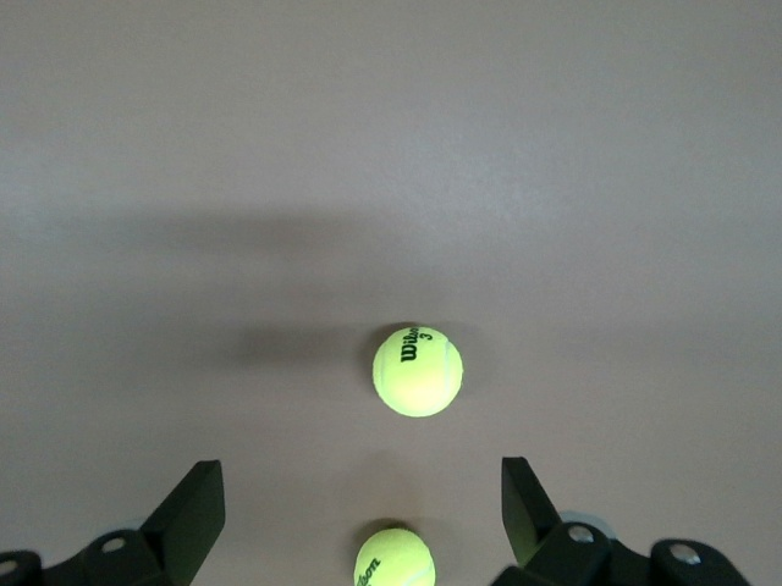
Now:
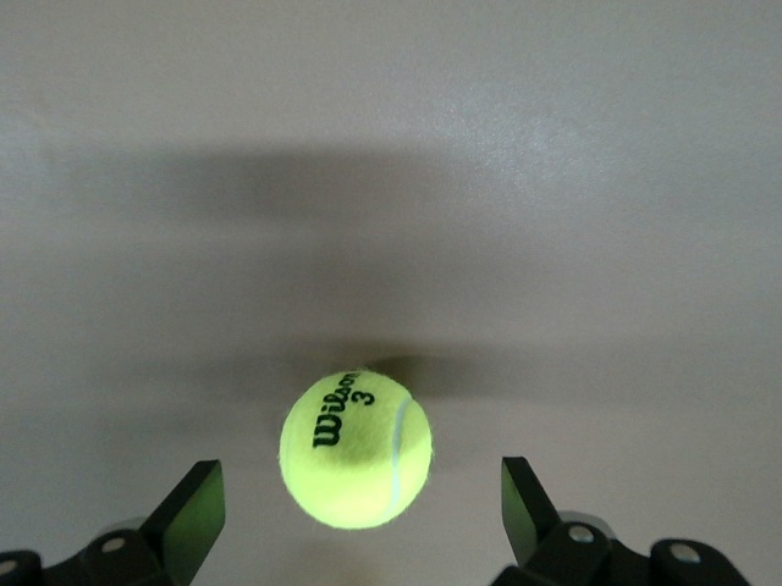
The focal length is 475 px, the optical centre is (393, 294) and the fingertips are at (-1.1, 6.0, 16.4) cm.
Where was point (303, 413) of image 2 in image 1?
[391, 346]
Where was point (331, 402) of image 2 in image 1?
[408, 339]
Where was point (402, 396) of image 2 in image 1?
[445, 338]
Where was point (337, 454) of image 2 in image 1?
[416, 365]
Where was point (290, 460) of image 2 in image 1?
[385, 372]
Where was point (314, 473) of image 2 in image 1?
[402, 376]
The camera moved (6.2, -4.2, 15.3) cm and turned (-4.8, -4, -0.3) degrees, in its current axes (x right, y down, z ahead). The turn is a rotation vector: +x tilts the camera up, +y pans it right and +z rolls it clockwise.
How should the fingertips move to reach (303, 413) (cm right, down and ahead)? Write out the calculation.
In image 1: (391, 346)
Lens distortion: small
With the camera's turn undone = (391, 346) rotated by (4.8, 4, 0.3) degrees = (424, 306)
Parallax in x = 424 - 303 = 121 px
Pixels from centre = 424 - 393 = 31 px
Depth = (focal length * move right - pixels from centre * move ahead) / parallax = (475 * 6.2 - 31 * 15.3) / 121 = (2945 - 474.3) / 121 = 2470.7 / 121 = 20.4 cm
Right of the camera = (x - centre x) * depth / focal length = (303 - 393) * 20.4 / 475 = -3.9 cm
Down from the camera = (y - centre y) * depth / focal length = (413 - 294) * 20.4 / 475 = 5.1 cm
From the fingertips = (right, down, depth) - fingertips = (-3.9, 5.1, 20.4) - (-1.1, 6.0, 16.4) = (-2.8, -0.9, 4.0) cm
Between the fingers? no
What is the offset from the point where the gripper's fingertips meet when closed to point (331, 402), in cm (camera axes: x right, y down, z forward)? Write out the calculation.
In image 1: (408, 339)
Lens distortion: small
With the camera's turn undone = (408, 339) rotated by (4.8, 4, 0.3) degrees = (441, 299)
Parallax in x = 441 - 331 = 110 px
Pixels from centre = 441 - 393 = 48 px
Depth = (focal length * move right - pixels from centre * move ahead) / parallax = (475 * 6.2 - 48 * 15.3) / 110 = (2945 - 734.4) / 110 = 2210.6 / 110 = 20.1 cm
Right of the camera = (x - centre x) * depth / focal length = (331 - 393) * 20.1 / 475 = -2.6 cm
Down from the camera = (y - centre y) * depth / focal length = (402 - 294) * 20.1 / 475 = 4.6 cm
From the fingertips = (right, down, depth) - fingertips = (-2.6, 4.6, 20.1) - (-1.1, 6.0, 16.4) = (-1.5, -1.4, 3.7) cm
Between the fingers? no
